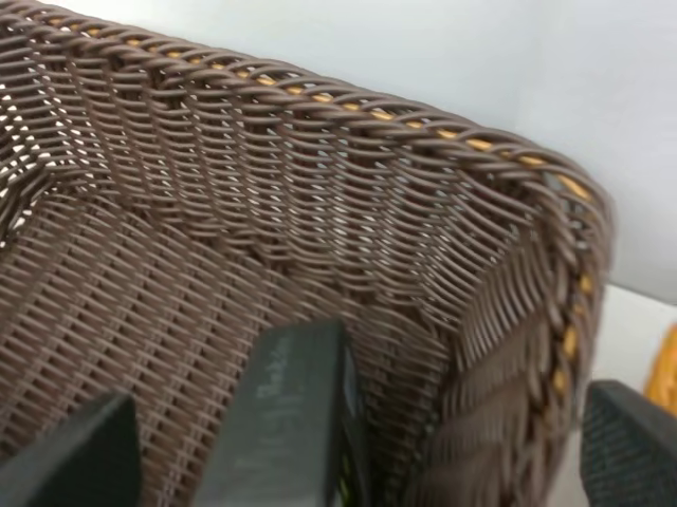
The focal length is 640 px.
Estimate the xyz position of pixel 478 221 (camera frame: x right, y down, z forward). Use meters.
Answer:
(0.051, -0.013, 0.227)

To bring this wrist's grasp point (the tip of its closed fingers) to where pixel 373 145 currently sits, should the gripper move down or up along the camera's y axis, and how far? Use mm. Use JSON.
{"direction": "up", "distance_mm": 71}

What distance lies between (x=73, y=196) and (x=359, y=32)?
18.2 cm

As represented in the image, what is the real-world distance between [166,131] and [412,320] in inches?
5.51

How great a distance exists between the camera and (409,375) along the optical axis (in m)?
0.29

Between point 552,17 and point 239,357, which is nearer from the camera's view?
point 552,17

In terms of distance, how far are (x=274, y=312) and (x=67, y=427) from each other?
0.669 ft

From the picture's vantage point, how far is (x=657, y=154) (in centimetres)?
23.2

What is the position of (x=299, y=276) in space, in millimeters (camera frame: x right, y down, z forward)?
(-18, 9, 316)

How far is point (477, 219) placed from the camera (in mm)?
227

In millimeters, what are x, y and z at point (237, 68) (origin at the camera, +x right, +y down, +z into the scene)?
(-37, -70, 236)

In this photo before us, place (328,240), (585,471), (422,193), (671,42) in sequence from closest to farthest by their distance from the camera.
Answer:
(585,471) < (671,42) < (422,193) < (328,240)

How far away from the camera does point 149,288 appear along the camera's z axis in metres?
0.32

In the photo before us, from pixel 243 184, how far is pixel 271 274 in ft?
0.18

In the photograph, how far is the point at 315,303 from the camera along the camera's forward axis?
307mm

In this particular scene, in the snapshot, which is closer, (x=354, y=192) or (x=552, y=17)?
(x=552, y=17)

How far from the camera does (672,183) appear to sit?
24.0 cm

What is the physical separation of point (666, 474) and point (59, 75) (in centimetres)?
28.0

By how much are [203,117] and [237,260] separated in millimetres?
85

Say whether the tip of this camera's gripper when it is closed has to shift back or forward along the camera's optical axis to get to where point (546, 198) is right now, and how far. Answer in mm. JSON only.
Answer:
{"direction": "forward", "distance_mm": 78}

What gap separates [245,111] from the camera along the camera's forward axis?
24.4cm

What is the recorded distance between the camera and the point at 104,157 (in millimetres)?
320

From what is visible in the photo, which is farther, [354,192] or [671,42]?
[354,192]

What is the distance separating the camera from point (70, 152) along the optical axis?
0.33 metres

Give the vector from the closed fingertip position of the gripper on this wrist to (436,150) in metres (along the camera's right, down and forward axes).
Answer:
(0.029, -0.067, 0.095)

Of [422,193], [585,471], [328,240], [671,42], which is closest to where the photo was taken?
[585,471]

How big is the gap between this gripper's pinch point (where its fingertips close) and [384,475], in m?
0.16
